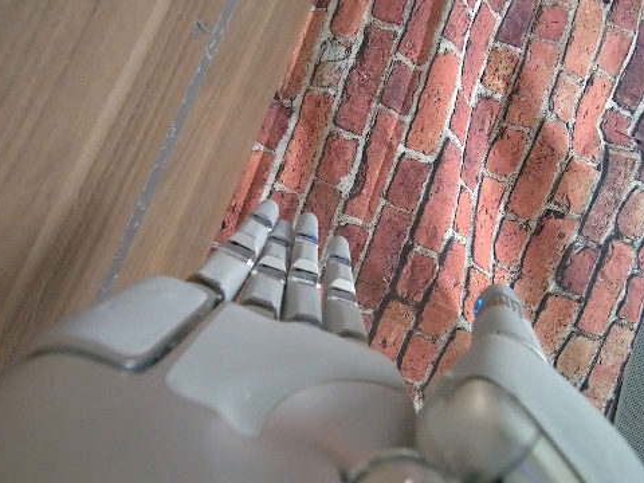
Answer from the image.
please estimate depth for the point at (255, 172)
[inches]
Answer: approx. 22.3 in
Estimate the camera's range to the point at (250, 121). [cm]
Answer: approx. 47.7 cm
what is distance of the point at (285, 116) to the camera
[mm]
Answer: approx. 579 mm
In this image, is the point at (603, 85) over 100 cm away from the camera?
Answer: nope
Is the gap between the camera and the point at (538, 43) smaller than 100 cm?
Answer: yep
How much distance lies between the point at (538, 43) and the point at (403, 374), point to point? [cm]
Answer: approx. 68.6 cm
